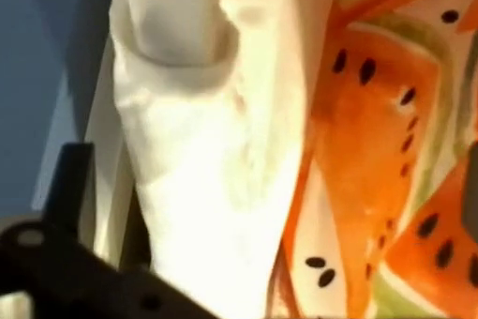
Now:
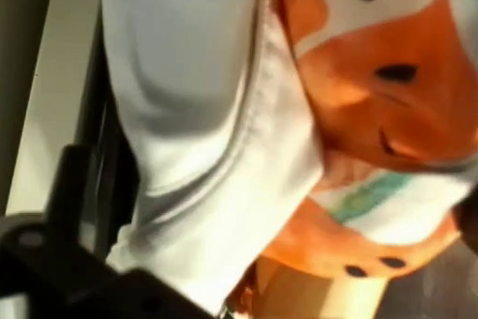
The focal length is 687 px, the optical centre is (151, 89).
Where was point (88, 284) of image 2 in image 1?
on the gripper
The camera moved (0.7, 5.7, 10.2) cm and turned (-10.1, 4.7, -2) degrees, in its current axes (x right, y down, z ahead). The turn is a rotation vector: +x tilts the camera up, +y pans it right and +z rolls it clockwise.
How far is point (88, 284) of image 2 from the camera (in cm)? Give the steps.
Same point in image 1: it moves with the camera, so can't triangulate
Estimated depth: about 9.9 cm
